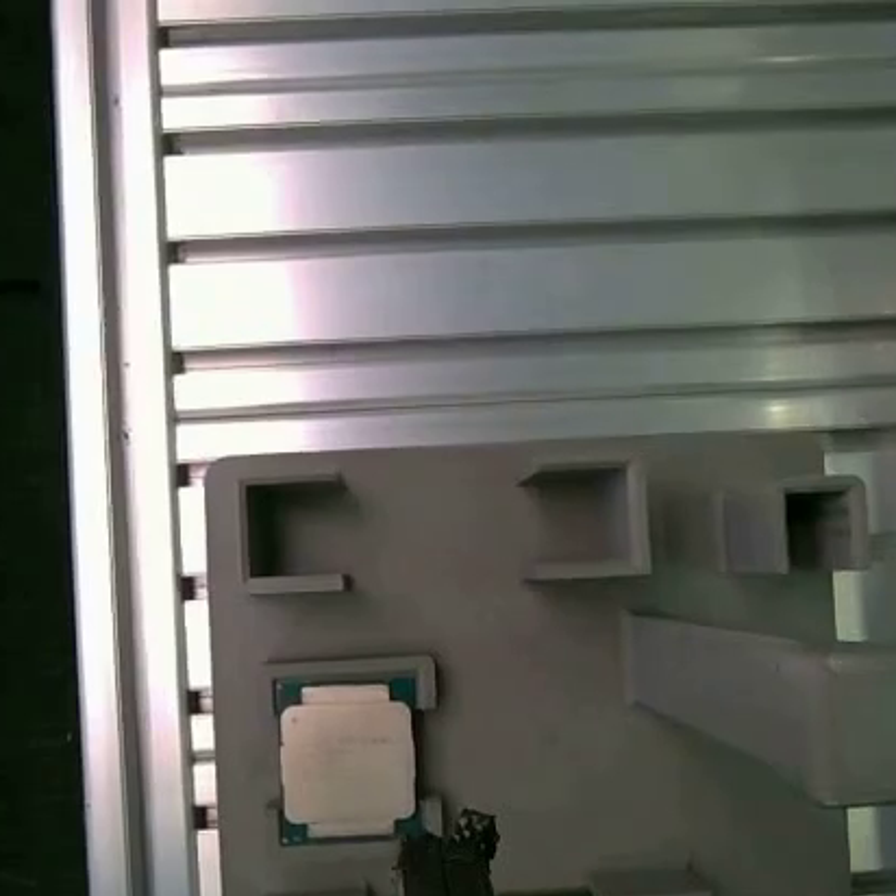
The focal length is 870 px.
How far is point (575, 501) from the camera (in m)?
0.300
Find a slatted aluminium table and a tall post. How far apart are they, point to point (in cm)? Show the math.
Slatted aluminium table: pixel (564, 218), depth ≈ 31.1 cm
Tall post: pixel (792, 697), depth ≈ 16.7 cm
Gap in the image plane ≈ 14.7 cm
Depth gap = 31.1 - 16.7 = 14.4 cm
Distance = √(gap in the image plane² + depth gap²) = √(14.7² + 14.4²) = 20.6 cm
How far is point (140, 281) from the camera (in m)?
0.306
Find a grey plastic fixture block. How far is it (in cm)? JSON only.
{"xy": [564, 653], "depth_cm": 29.9}
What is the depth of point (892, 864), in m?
0.306
